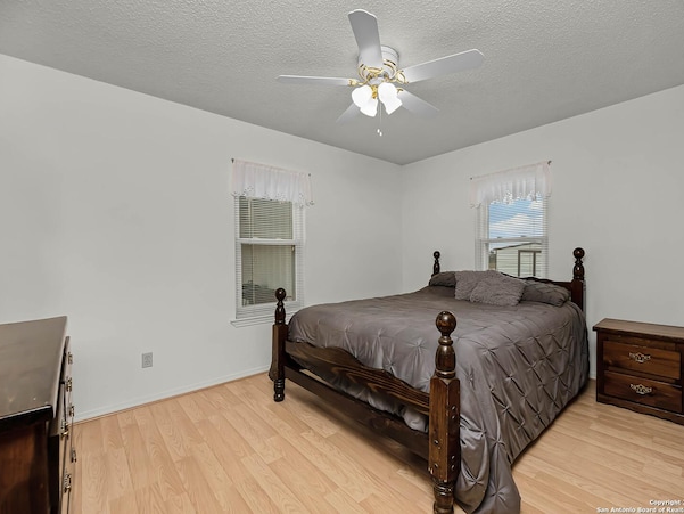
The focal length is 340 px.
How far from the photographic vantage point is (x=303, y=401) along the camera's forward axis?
2719 millimetres

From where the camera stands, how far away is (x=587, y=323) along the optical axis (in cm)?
317

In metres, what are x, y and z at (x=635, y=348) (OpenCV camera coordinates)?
(2.14, 0.66, 2.52)

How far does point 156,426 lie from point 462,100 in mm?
3403

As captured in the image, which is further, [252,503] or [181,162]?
[181,162]

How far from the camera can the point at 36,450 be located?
2.31 feet

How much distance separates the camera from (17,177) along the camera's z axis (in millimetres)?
2175

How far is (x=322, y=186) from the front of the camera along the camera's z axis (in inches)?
153

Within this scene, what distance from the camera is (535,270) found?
3.57m

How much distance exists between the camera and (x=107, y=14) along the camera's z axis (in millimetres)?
1775

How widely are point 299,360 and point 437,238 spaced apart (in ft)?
8.38

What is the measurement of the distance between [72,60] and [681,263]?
4.65 metres

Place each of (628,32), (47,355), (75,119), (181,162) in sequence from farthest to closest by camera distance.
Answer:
(181,162), (75,119), (628,32), (47,355)

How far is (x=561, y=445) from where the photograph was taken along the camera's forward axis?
211cm

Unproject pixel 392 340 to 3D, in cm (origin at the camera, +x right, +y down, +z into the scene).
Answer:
(29, 48, 195)

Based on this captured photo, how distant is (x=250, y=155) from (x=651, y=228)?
3539 mm

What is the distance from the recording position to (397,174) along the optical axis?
15.6 ft

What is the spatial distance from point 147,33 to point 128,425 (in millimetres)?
2524

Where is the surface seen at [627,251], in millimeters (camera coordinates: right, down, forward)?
(2444, -49, 2953)

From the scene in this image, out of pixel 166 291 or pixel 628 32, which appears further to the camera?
pixel 166 291

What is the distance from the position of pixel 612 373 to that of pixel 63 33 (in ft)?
14.1

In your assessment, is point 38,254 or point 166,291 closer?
point 38,254

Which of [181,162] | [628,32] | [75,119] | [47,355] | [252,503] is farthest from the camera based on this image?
[181,162]
